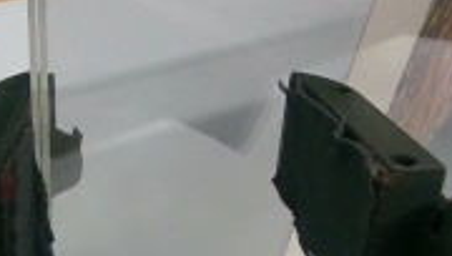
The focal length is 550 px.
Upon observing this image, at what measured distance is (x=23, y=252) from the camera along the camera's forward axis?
77mm

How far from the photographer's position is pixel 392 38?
0.537 ft

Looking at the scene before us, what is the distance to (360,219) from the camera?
0.081 meters

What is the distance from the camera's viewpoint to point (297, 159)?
3.95 inches

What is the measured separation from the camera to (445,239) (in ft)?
0.242

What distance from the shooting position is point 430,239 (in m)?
0.077

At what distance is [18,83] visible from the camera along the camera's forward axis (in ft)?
0.304

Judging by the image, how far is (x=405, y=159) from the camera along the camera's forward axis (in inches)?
3.18
